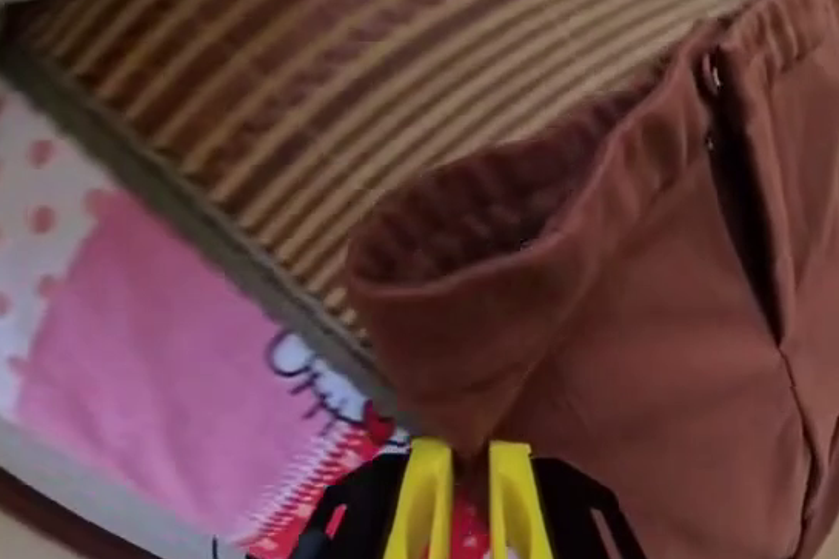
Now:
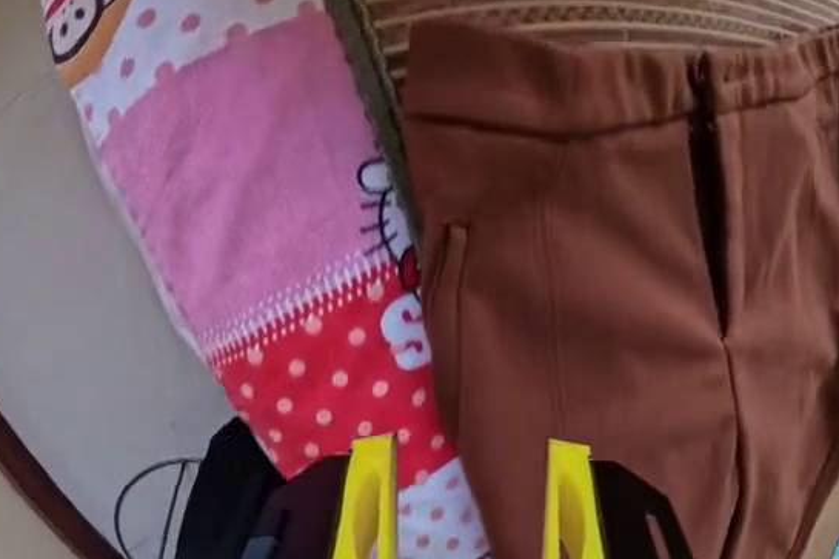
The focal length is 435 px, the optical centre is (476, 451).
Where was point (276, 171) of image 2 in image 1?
[188, 405]
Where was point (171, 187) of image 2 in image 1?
[103, 453]
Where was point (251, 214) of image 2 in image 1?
[192, 452]
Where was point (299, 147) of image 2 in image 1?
[194, 372]
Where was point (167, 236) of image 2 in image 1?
[130, 486]
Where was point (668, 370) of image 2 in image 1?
[711, 404]
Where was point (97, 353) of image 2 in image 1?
hidden
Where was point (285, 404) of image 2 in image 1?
out of view
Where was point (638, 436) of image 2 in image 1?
[687, 474]
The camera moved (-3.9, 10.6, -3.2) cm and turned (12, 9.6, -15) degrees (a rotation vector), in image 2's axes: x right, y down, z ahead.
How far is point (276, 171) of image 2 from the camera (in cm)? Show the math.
Match in image 1: (188, 405)
Lens distortion: too large to triangulate
Depth ≈ 16.1 cm
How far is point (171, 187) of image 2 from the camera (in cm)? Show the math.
Match in image 1: (103, 453)
Lens distortion: too large to triangulate
Depth ≈ 15.1 cm
